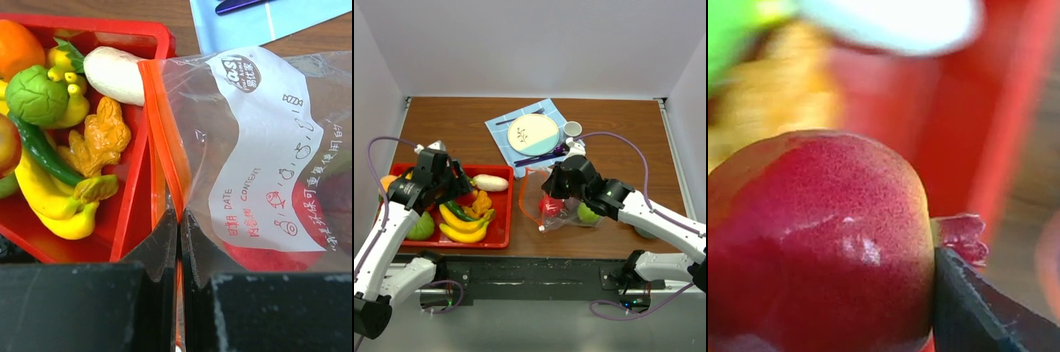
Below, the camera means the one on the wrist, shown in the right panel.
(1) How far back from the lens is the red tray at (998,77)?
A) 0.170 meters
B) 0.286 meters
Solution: B) 0.286 meters
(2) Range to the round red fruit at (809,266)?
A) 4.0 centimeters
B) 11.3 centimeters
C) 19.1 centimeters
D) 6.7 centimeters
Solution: B) 11.3 centimeters
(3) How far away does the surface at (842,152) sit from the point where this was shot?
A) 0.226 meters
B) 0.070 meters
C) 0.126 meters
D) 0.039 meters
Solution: C) 0.126 meters
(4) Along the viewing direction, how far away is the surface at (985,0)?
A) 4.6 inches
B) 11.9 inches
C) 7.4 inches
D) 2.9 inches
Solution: B) 11.9 inches
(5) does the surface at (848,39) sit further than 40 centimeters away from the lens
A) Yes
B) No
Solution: B) No
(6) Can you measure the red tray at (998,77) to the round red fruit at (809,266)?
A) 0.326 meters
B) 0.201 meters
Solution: B) 0.201 meters
